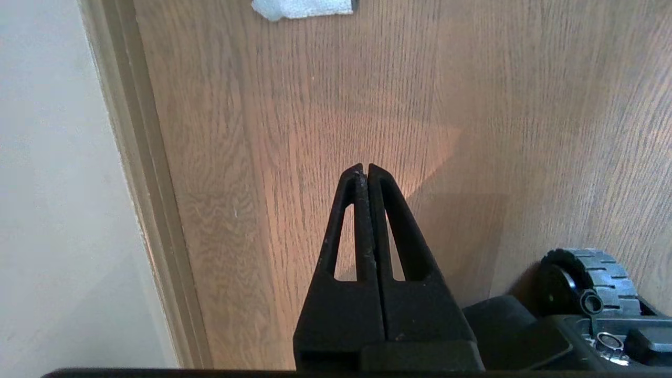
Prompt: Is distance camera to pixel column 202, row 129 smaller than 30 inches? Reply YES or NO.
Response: YES

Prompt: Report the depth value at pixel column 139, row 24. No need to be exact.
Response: About 16 inches

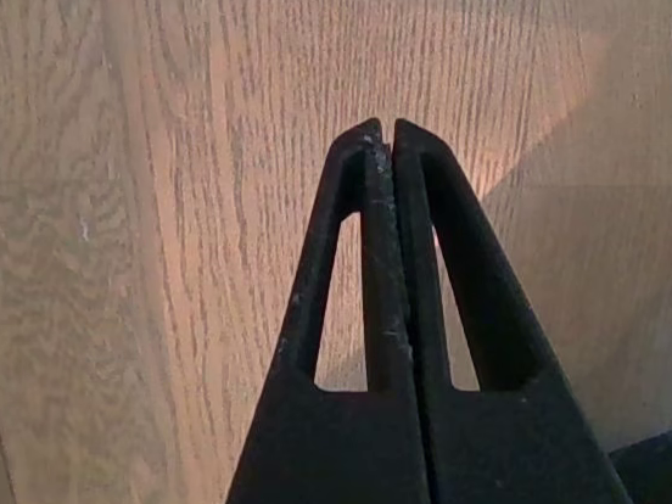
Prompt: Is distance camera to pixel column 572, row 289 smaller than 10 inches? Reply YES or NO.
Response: NO

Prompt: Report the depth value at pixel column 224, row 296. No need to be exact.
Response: About 21 inches

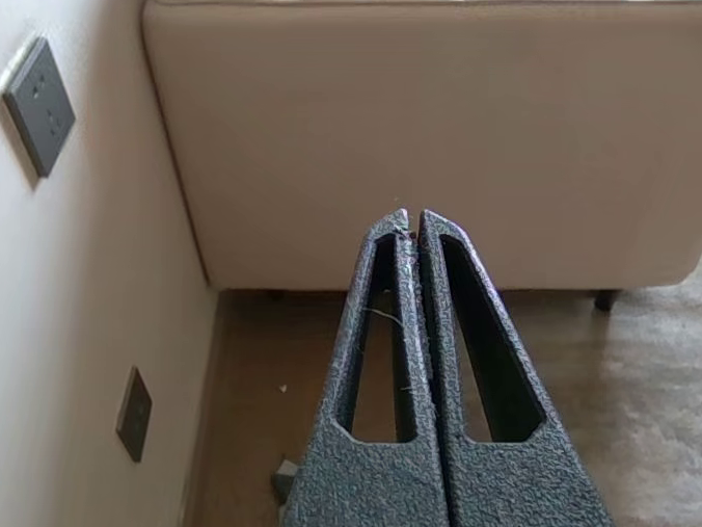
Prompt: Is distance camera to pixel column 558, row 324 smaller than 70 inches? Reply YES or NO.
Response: YES

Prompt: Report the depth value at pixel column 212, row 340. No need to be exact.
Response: About 48 inches

